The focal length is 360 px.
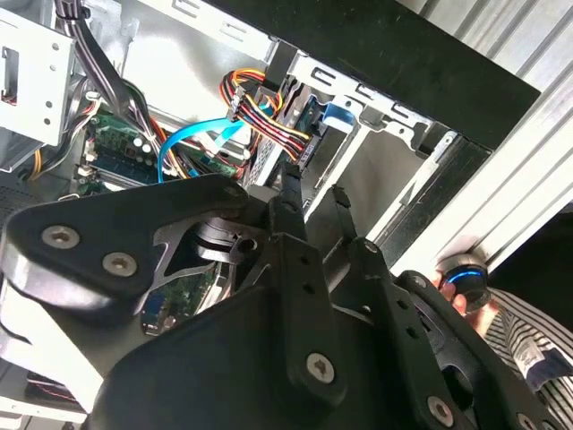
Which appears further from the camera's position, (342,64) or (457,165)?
(457,165)

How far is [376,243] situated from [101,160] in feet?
0.871

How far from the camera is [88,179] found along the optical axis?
0.367 meters

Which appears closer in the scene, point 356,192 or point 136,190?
point 136,190

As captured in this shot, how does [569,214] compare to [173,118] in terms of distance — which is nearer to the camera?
[173,118]

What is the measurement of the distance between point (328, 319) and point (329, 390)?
0.68 inches

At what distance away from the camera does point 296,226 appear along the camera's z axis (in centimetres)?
11.0

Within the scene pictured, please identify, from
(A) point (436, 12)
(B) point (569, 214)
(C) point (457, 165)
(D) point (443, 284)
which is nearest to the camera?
(C) point (457, 165)

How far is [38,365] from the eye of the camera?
74mm

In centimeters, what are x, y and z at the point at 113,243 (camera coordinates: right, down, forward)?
(-3.5, 0.6, 7.3)

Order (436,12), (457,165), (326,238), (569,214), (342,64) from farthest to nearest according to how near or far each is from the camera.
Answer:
(569,214), (436,12), (457,165), (342,64), (326,238)

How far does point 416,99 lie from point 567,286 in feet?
2.338

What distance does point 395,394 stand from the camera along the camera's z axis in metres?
0.071

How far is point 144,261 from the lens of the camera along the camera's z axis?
73 mm

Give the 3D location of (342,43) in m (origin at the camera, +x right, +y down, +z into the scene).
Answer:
(0.026, -0.076, 0.159)

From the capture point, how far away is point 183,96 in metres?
0.341

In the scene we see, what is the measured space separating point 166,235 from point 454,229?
1.445ft

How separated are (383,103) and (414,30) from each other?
36 mm

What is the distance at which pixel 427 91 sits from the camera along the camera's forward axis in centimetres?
17.3

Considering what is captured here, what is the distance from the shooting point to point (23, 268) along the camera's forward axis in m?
0.063

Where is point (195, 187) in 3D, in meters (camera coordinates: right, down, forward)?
(-0.026, -0.007, 0.102)

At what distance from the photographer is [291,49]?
16.4cm

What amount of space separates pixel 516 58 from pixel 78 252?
404 mm
